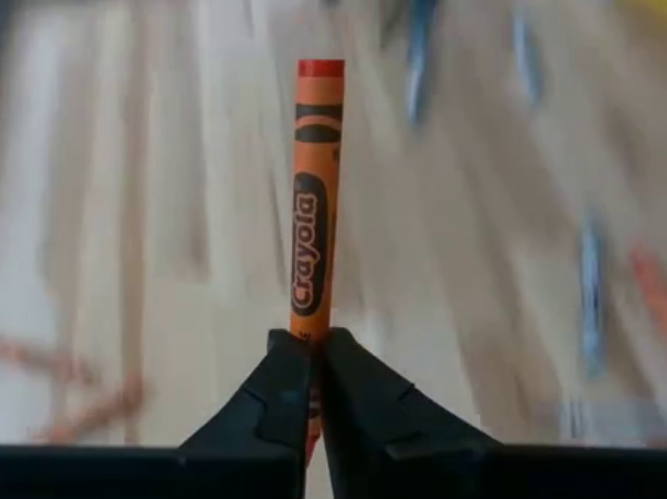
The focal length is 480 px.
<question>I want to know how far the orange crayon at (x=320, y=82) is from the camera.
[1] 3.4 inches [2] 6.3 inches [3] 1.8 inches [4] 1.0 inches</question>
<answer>1</answer>
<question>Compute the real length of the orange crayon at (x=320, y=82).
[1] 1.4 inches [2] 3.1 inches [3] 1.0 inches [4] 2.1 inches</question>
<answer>4</answer>
